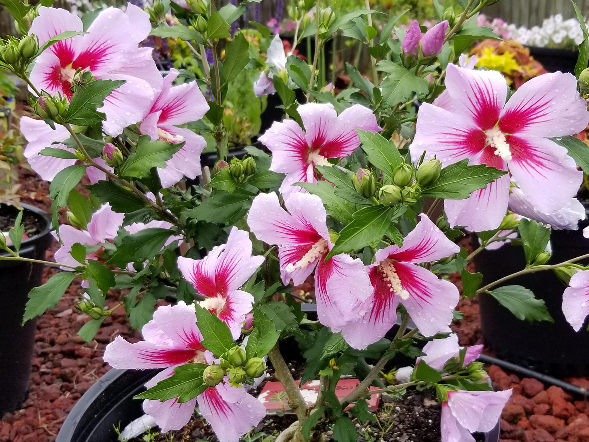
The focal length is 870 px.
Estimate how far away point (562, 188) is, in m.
0.51
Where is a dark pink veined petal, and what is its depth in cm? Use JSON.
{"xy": [145, 355], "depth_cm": 51.9}
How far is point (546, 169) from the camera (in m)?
0.52
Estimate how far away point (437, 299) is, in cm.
52.0
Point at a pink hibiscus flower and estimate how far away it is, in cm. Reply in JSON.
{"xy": [311, 254], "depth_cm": 51.7}
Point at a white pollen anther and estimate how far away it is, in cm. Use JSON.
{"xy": [309, 256], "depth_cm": 51.7}
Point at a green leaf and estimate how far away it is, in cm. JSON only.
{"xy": [461, 180], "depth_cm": 48.4}
